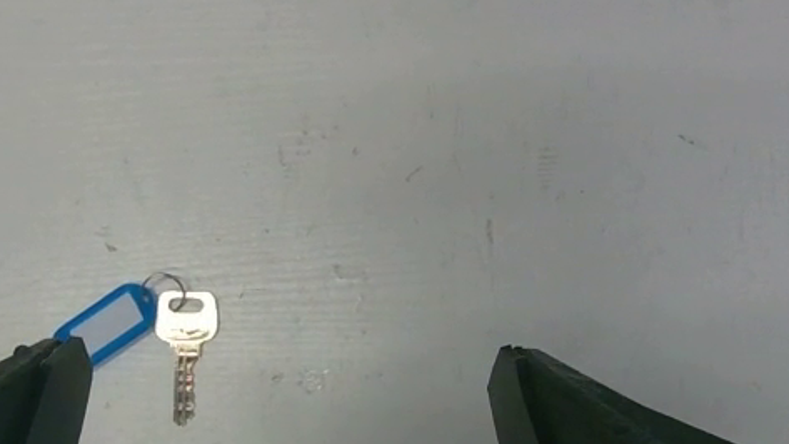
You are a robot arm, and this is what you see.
To grasp the small silver key at (185,317), the jaws have to slide left.
In this image, the blue tag at (112,324) sits on the gripper's left.
In the gripper's forward direction, the gap from the tips to the blue tag at (112,324) measures 0.089 meters.
